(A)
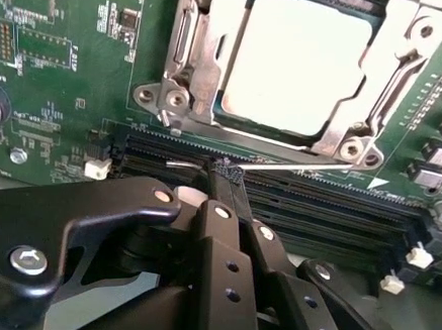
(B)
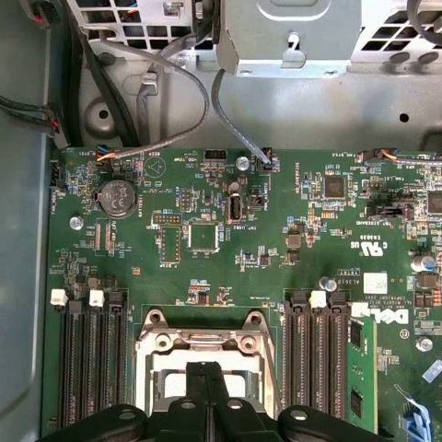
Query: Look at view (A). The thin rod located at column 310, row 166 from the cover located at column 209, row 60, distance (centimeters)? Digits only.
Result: 6.0
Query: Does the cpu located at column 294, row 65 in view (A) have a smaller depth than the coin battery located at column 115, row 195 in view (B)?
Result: yes
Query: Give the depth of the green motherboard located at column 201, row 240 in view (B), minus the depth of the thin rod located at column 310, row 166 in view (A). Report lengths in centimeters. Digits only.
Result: 4.4
